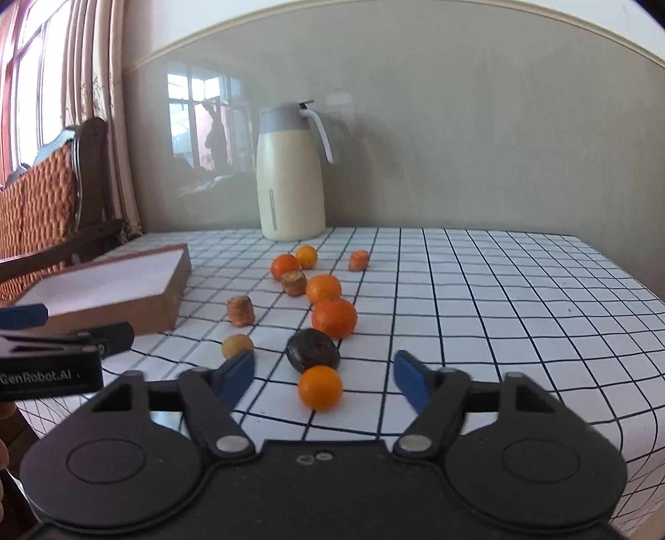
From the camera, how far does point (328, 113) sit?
0.613 metres

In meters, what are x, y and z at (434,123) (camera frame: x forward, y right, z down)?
(0.567, 0.229, -0.338)

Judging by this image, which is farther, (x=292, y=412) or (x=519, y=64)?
(x=519, y=64)

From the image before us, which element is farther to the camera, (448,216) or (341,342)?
(448,216)

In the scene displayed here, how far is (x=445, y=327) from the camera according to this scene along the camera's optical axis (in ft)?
0.964

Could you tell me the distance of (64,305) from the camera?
1.258ft

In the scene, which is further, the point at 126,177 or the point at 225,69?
the point at 126,177

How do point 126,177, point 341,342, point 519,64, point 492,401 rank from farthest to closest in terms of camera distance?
point 126,177, point 519,64, point 341,342, point 492,401

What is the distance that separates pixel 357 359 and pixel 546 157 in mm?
634

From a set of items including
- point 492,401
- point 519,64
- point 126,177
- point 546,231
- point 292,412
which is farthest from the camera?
point 126,177

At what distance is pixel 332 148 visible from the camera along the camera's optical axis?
0.530 m

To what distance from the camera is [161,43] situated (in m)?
0.616

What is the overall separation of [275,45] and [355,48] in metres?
0.192

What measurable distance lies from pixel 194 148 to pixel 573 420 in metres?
0.875

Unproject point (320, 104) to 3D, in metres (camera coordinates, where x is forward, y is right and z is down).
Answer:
(0.609, -0.014, -0.396)

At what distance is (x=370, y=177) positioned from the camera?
0.648 metres

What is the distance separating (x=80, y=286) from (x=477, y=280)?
0.662 meters

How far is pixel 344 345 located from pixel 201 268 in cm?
32.9

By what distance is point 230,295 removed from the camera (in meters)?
0.400

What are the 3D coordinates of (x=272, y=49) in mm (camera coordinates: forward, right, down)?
(571, -128, -553)

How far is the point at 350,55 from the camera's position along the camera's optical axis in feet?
1.788

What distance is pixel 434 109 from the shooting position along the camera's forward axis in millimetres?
554

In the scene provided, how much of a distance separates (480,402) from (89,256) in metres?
0.935
